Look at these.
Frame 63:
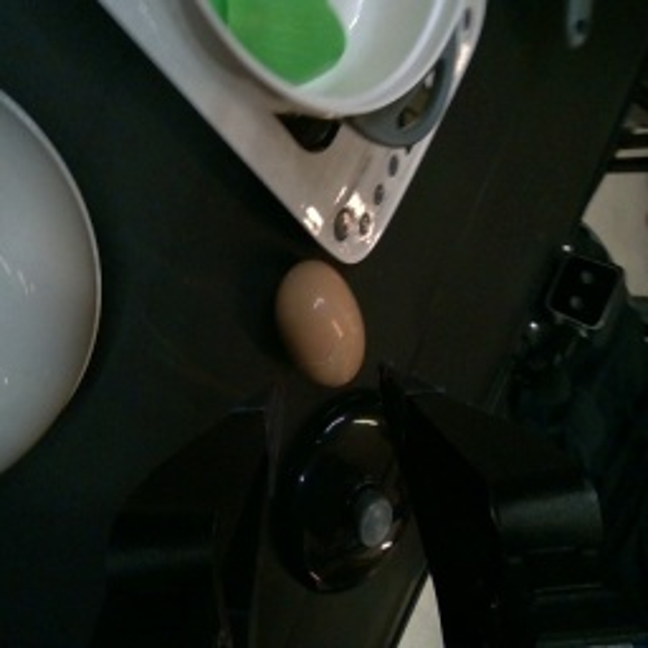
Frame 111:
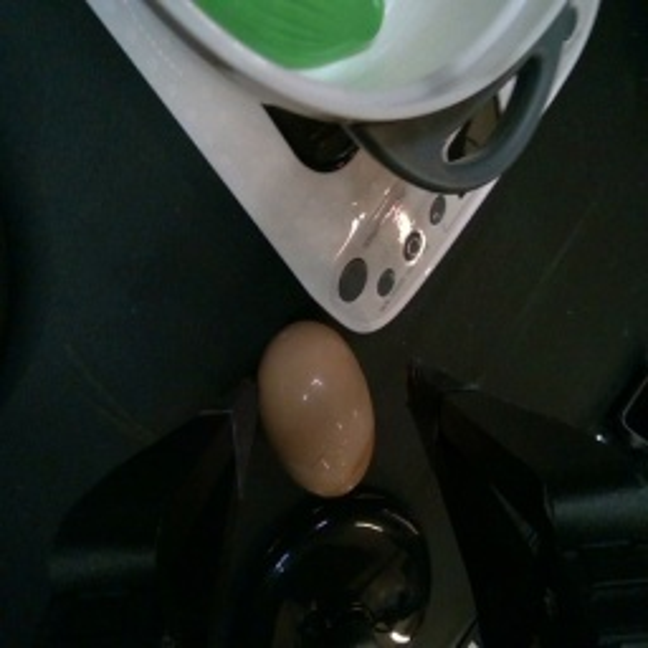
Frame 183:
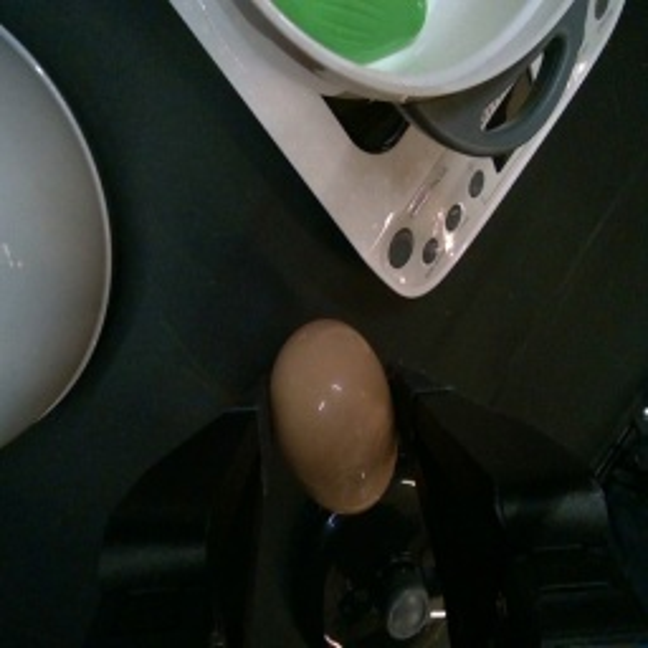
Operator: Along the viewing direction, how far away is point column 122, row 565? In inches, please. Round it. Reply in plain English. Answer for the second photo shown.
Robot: The distance between the lens and point column 122, row 565 is 3 inches.
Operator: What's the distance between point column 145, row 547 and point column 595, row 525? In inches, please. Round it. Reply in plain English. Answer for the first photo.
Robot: A string stretched from point column 145, row 547 to point column 595, row 525 would measure 3 inches.
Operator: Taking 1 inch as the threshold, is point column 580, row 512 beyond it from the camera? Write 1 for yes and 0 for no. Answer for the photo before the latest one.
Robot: 1
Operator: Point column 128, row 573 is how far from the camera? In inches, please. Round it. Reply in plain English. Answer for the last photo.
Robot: Point column 128, row 573 is at a depth of 3 inches.
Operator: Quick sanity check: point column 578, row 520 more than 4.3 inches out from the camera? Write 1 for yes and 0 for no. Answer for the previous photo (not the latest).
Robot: 0
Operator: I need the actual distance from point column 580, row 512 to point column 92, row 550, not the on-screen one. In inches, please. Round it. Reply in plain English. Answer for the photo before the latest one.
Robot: Between point column 580, row 512 and point column 92, row 550, the distance is 3 inches.
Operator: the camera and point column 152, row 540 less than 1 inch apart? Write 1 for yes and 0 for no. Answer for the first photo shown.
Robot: 0
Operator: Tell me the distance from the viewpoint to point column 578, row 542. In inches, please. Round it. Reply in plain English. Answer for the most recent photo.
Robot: Measured from the camera, point column 578, row 542 is 3 inches away.
